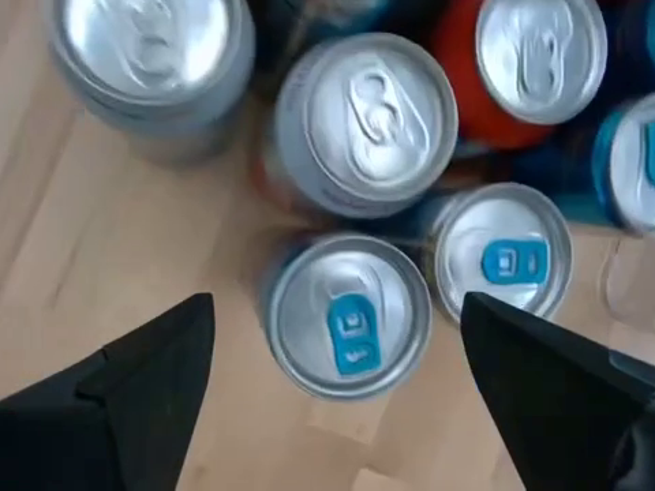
Checking pixel 243,367 against pixel 328,318, the one with less depth is pixel 328,318.
Of the pair pixel 457,334 and pixel 486,105, the one farther out is pixel 457,334.
Comparing pixel 284,168 with pixel 128,341, the object at greater depth is pixel 284,168.
The distance between the lens and pixel 225,150 is 0.255m.
The real-world distance between pixel 486,105 and pixel 457,334 is approximately 0.179m.
